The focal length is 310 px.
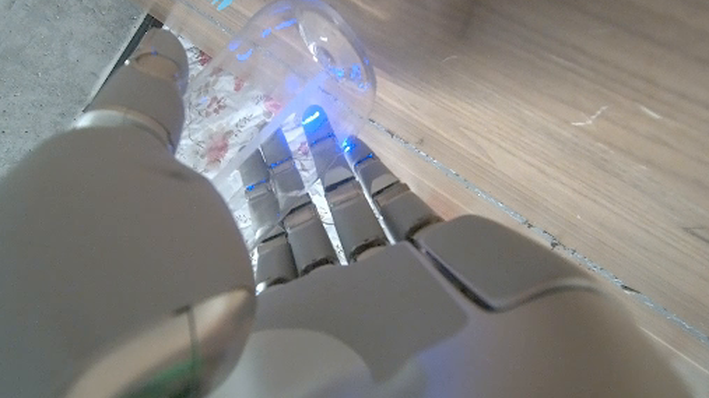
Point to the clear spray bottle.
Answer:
(308,52)

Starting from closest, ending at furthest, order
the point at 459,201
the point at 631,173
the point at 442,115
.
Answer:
the point at 631,173 → the point at 442,115 → the point at 459,201

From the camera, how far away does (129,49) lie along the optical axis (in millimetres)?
710

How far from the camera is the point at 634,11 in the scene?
3.61 inches

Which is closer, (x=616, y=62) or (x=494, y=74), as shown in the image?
(x=616, y=62)

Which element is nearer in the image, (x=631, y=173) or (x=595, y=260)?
(x=631, y=173)

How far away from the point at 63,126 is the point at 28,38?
0.680 ft

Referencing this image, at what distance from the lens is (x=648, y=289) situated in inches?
10.41

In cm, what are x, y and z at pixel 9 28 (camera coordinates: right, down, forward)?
(-66.1, -30.1, 50.9)

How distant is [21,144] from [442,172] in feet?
3.00

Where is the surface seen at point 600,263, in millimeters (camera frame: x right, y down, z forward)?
(189, 46, 276)

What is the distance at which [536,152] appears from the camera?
184 mm

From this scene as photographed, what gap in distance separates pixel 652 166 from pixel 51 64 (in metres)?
0.94

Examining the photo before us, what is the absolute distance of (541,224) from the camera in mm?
279

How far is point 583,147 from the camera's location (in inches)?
6.14

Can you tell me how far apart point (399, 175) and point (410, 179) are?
1.00 inches

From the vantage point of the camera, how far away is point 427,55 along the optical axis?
0.530ft

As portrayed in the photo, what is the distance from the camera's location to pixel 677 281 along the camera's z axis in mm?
220
